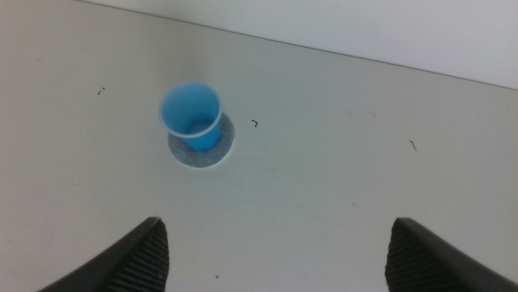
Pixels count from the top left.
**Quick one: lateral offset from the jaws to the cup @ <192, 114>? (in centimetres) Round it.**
10 cm left

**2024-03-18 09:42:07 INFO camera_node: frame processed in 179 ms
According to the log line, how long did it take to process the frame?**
The frame took 179 ms to process.

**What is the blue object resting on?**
The blue object is resting on a round grey disc.

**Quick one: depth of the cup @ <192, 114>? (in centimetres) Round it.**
Roughly 48 cm

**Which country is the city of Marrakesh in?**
Morocco

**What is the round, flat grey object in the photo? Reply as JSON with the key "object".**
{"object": "disc"}

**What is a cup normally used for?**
Holding drinks

